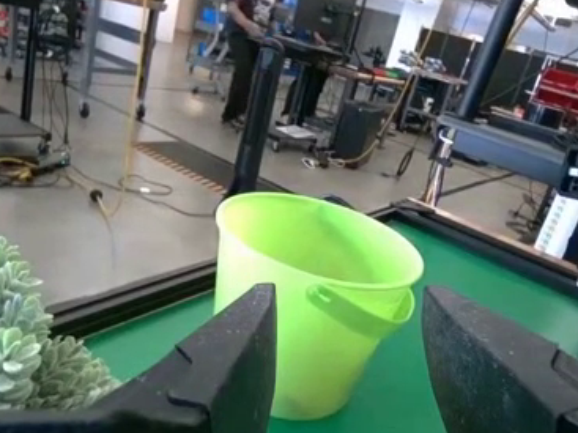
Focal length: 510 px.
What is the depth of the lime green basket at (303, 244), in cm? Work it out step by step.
Real size: about 17.2 cm
Edges: (316, 418), (320, 201)
Apparent size = sqrt((320 - 316)^2 + (418 - 201)^2) = 217 px
Depth = focal length * real size / apparent size = 510 * 17.2 / 217 = 40.4 cm
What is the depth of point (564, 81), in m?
4.872
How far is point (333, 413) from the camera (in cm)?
35.6
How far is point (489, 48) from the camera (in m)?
1.123
